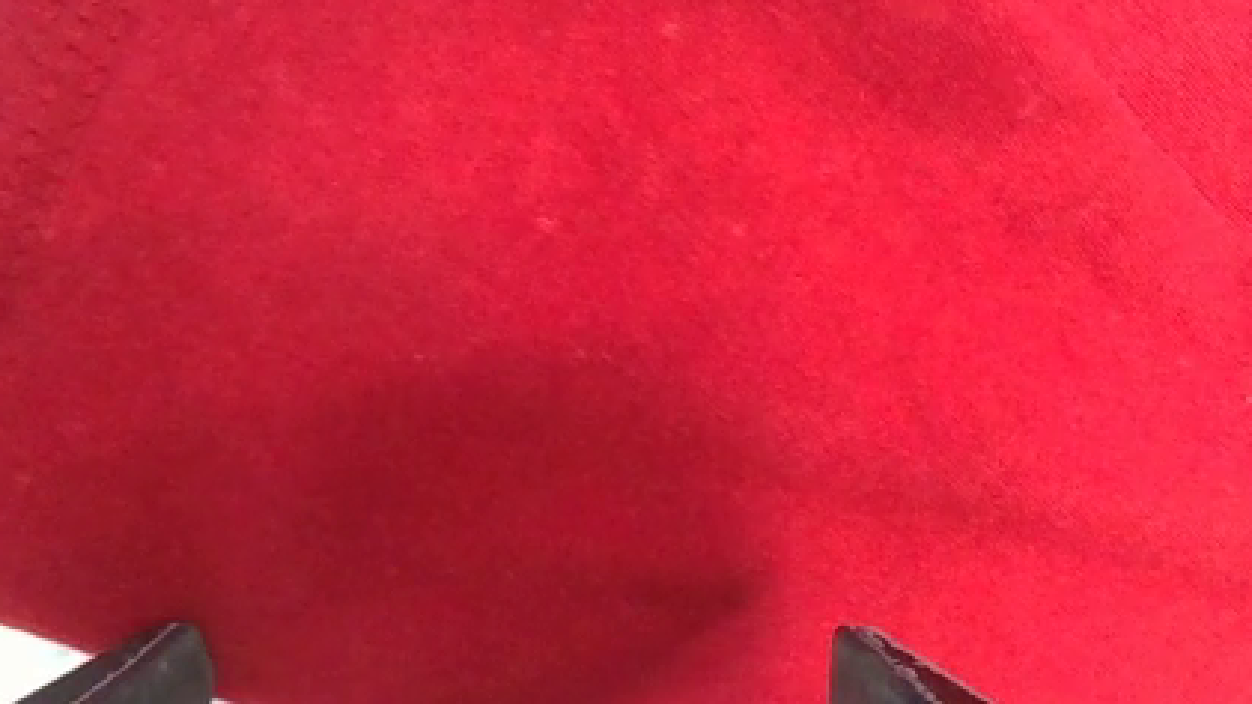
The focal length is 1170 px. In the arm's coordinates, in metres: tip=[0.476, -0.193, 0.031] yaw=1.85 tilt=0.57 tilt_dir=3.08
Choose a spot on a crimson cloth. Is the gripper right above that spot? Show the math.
Crimson cloth: at (514, 225)
Going straight down, the gripper lands at: (497, 610)
Offset right in the image: about 0.003 m
Offset up in the image: about 0.052 m
Image right, in the arm's axes = (cos(yaw), sin(yaw)) = (cos(1.85), sin(1.85)) = (-0.276, 0.961)
Image up, in the arm's axes = (-sin(yaw), cos(yaw)) = (-0.961, -0.276)
Move = offset right * image right + offset up * image up = 0.003 * (-0.276, 0.961) + 0.052 * (-0.961, -0.276) = (-0.051, -0.011) m
Goal = tip + move = (0.476, -0.193) + (-0.051, -0.011) = (0.425, -0.204) m
Distance to move = sqrt((-0.051)^2 + (-0.011)^2) = 0.052 m
Lined up (within 0.02 m)? 0.052 >= 0.02, so no
